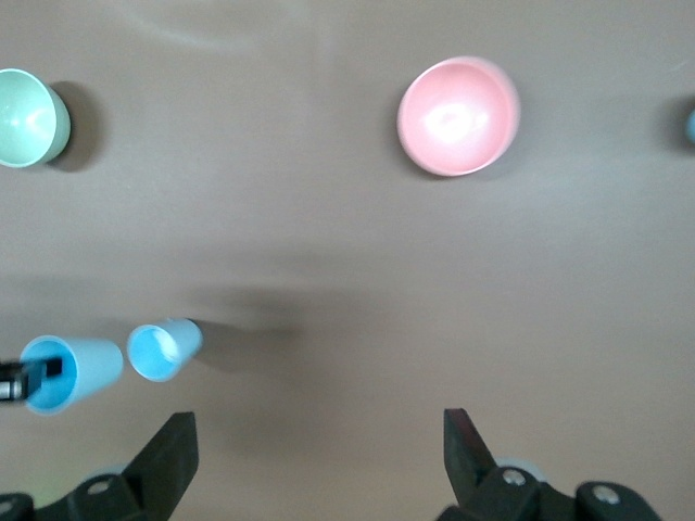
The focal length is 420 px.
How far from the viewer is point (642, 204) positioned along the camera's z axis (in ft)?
1.72

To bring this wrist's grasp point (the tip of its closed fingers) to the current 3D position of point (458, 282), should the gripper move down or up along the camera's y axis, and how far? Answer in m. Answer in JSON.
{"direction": "up", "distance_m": 0.032}

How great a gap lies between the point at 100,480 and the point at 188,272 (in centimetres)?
56.8

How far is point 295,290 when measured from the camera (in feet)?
2.02

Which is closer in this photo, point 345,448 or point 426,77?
point 426,77

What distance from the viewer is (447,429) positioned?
14.1 centimetres

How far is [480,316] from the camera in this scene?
57.7 cm

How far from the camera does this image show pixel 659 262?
0.53 m

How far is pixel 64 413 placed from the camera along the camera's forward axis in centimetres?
71.3

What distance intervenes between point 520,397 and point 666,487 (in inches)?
8.82

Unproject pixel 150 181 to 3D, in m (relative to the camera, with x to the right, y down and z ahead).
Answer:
(-0.302, -0.122, 0.633)

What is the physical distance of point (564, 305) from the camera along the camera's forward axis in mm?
557

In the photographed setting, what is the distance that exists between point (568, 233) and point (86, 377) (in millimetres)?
664

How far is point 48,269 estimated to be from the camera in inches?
26.89

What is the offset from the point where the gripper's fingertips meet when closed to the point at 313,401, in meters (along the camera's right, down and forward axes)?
(-0.045, 0.150, 0.471)

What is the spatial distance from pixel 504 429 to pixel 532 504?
1.828 feet

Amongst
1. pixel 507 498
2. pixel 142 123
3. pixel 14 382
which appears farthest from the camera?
pixel 142 123

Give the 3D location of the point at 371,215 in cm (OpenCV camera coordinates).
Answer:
(3.0, -6.5, 58.4)

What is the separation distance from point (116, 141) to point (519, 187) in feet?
1.93

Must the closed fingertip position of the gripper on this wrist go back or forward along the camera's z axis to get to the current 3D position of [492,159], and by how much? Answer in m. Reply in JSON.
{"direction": "forward", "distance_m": 0.340}

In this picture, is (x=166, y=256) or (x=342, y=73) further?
(x=166, y=256)

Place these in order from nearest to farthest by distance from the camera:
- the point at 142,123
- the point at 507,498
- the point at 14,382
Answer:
the point at 507,498, the point at 14,382, the point at 142,123

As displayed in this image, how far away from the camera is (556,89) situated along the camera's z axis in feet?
1.72

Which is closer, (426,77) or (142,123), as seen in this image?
(426,77)

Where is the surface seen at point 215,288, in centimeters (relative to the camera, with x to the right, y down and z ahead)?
(-20.4, 3.9, 63.6)

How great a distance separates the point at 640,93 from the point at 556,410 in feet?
1.39

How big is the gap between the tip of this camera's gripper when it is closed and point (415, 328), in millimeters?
444
